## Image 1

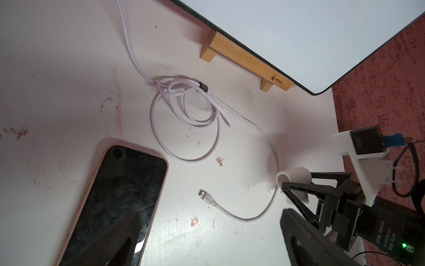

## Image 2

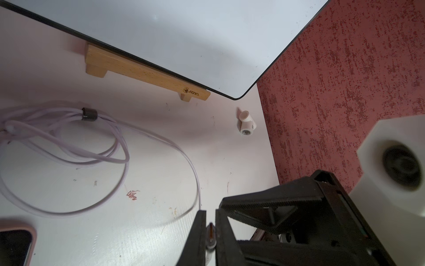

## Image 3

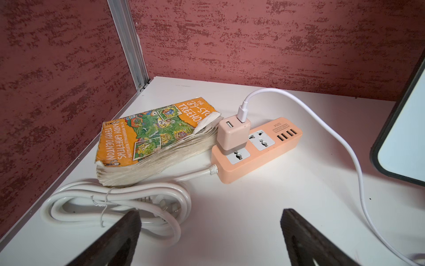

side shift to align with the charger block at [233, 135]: Right 3 centimetres
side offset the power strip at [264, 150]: Right 8 centimetres
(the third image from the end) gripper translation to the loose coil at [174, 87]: Left 5 centimetres / up 4 centimetres / forward 16 centimetres
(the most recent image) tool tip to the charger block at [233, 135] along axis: 11 centimetres
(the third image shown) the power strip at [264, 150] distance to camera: 23 centimetres
